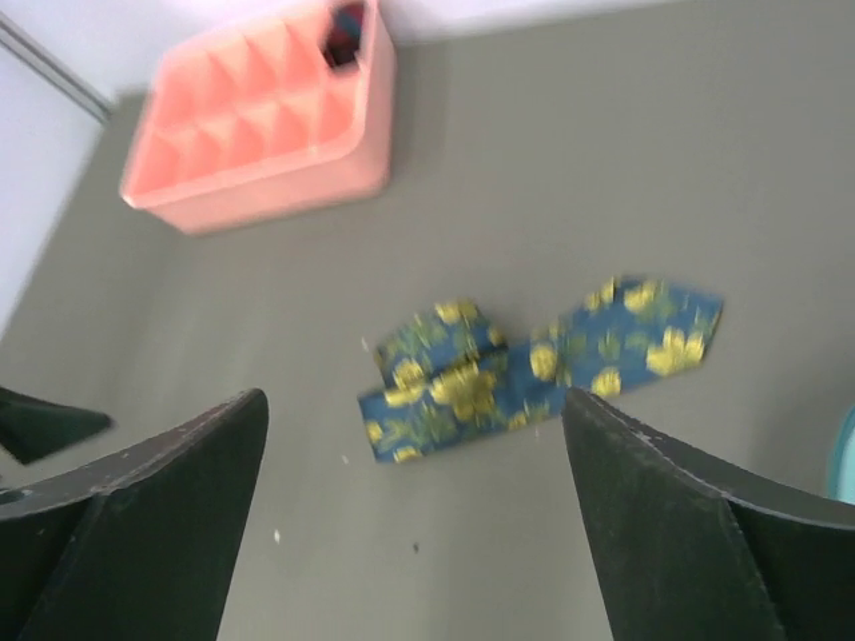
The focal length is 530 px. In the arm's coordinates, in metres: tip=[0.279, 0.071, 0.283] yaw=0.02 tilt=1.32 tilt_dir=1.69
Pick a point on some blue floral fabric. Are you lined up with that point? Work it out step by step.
Blue floral fabric: pixel (458, 387)
Going straight down, the gripper lands at: (555, 498)
Offset right in the image ~ -0.059 m
Offset up in the image ~ 0.079 m
Image right, in the arm's axes = (cos(yaw), sin(yaw)) = (cos(0.02), sin(0.02)) = (1.000, 0.020)
Image up, in the arm's axes = (-sin(yaw), cos(yaw)) = (-0.020, 1.000)
Move = offset right * image right + offset up * image up = -0.059 * (1.000, 0.020) + 0.079 * (-0.020, 1.000) = (-0.061, 0.078) m
New position = tip + move = (0.279, 0.071) + (-0.061, 0.078) = (0.218, 0.149) m
Length of the move = sqrt((-0.061)**2 + 0.078**2) = 0.099 m
Lined up (within 0.02 m)? 0.099 >= 0.02, so no
